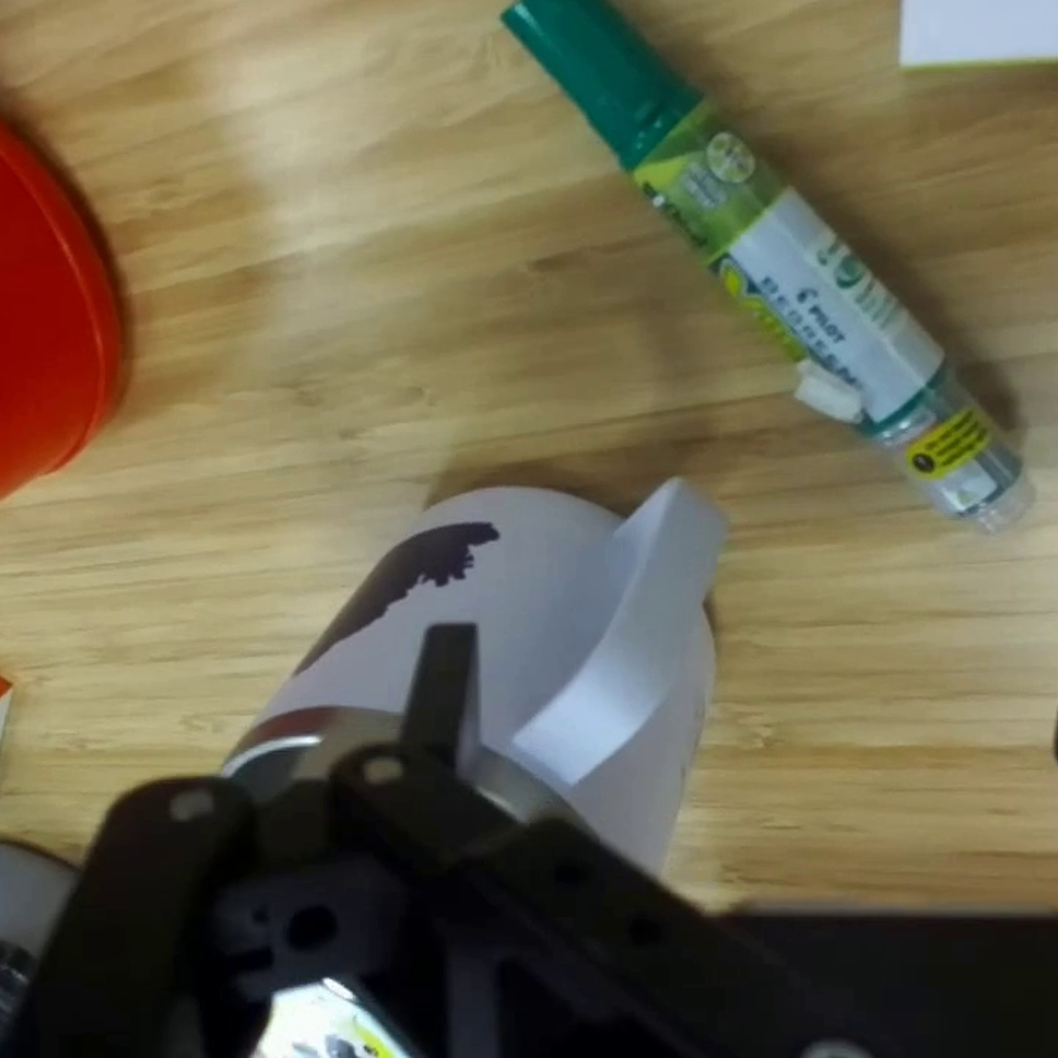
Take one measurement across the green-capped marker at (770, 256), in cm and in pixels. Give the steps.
Real size ≈ 2.1 cm
Endpoints: (730, 294), (815, 215)
Size in the image = √((815 − 730)² + (294 − 215)²) = 116 px
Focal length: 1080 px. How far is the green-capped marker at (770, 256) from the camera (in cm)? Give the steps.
Depth = focal length × real size / size in the image = 1080 × 2.1 / 116 = 19.6 cm
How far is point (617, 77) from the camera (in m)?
0.190
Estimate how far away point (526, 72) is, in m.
0.212
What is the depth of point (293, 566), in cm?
31.2
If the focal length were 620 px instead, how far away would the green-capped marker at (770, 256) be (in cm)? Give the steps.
Depth = focal length × real size / size in the image = 620 × 2.1 / 116 = 11.2 cm
